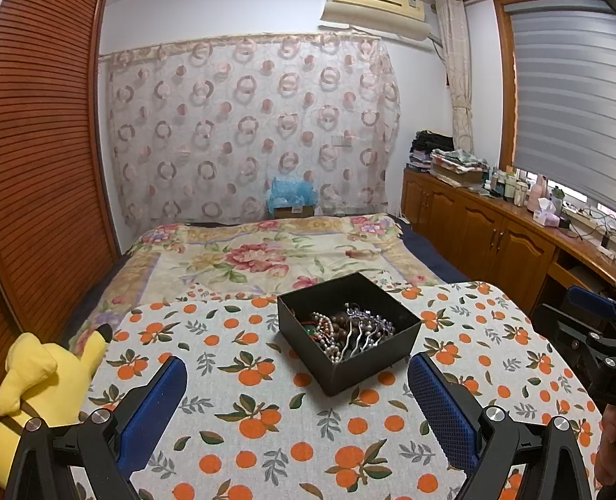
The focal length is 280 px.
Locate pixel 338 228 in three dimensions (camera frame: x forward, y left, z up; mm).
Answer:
(1458, -161, 113)

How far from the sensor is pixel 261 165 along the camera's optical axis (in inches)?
80.30

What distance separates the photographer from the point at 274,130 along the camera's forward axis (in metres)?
1.95

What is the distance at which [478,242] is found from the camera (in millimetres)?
1456

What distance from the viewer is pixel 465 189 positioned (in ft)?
5.18

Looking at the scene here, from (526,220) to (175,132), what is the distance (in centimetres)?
232.1

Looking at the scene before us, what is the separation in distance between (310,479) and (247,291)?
779 millimetres

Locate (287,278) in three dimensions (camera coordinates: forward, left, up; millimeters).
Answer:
(1010, 74, -104)

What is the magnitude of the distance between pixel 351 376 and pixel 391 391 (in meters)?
0.06

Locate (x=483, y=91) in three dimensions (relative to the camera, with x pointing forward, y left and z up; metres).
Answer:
(1.586, -1.375, 1.291)

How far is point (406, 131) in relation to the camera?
83.17 inches

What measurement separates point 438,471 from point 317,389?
15.9 centimetres

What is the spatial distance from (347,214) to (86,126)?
1.94 metres

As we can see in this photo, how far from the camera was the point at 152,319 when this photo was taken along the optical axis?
36.3cm

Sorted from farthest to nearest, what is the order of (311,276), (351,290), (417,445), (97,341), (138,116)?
(138,116), (311,276), (97,341), (351,290), (417,445)

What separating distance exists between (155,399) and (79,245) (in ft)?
3.64

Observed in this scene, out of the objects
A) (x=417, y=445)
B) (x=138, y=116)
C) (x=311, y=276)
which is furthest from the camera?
(x=138, y=116)

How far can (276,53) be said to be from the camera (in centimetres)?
168.4

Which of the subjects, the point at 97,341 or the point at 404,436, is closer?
the point at 404,436

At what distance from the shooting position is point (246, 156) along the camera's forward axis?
6.506 ft

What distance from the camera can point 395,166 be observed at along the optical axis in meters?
2.24

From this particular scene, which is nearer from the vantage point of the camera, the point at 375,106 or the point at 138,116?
the point at 138,116

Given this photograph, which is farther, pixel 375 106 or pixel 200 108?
pixel 375 106
